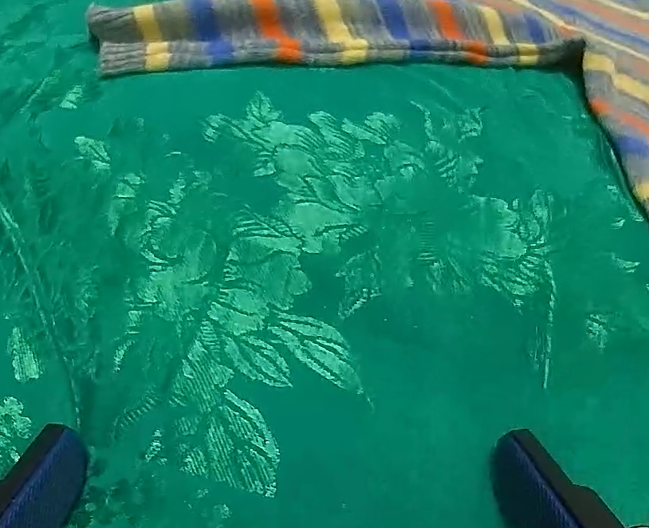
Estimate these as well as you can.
What's the distance from my viewpoint to pixel <108, 333> (centimetres)? A rough figure will do. Return JSON.
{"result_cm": 11}
depth of the green floral bedspread at <260, 273>
Report lengths in centimetres. A rough figure will do. Return JSON.
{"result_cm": 13}
If I'm looking through this camera, how far away is pixel <74, 521> (centimetres)? A rough figure will do. Return JSON.
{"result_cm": 8}
Judge whether pixel <191, 301> lies more than 16 centimetres away from the camera. Return JSON.
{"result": false}
Please report the distance between the lens and pixel <84, 502>. Report lengths in centimetres. A rough figure will do. Return JSON.
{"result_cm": 9}
